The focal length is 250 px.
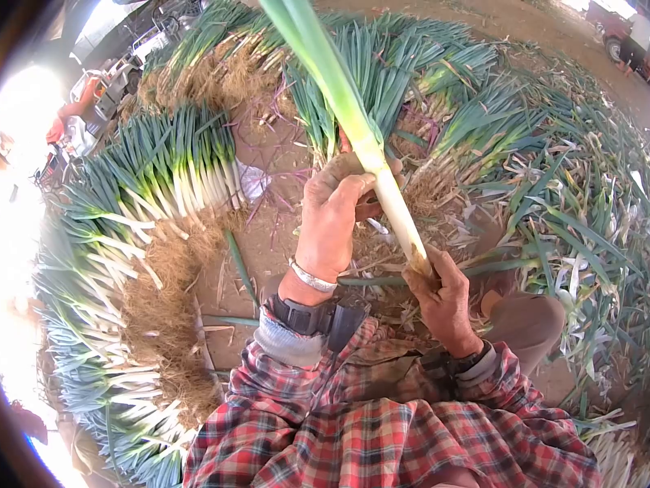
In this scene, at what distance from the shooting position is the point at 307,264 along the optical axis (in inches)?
9.15

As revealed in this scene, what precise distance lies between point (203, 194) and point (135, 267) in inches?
18.42

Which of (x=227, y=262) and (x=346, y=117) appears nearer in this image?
(x=346, y=117)

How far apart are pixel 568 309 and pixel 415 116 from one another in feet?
3.475

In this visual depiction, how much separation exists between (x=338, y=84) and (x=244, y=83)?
1.369 meters

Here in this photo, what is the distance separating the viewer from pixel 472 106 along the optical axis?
0.857m

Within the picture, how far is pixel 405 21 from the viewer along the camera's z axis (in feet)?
3.407

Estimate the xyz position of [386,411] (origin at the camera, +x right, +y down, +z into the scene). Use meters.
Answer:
(0.056, 0.169, 0.204)

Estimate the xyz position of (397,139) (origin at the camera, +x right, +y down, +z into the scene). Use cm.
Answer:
(30.5, -45.7, 99.1)

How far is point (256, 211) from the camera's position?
107.0cm

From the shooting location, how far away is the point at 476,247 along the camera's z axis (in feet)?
2.642

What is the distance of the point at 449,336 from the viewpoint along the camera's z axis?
27.2 centimetres

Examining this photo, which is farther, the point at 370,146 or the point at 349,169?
the point at 349,169

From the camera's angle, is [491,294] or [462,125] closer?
[491,294]

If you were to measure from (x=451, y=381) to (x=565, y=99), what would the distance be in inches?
73.43

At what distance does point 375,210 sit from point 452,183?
2.545 ft

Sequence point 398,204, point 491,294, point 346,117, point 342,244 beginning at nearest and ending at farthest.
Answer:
point 346,117, point 342,244, point 398,204, point 491,294

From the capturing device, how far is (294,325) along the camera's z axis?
9.58 inches

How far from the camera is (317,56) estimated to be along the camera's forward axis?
165mm

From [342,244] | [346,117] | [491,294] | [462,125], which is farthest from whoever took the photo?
[462,125]

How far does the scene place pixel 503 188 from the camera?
2.626ft

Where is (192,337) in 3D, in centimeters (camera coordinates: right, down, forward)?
(-56.4, 38.5, 89.4)

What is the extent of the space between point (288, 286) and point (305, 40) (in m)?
0.228
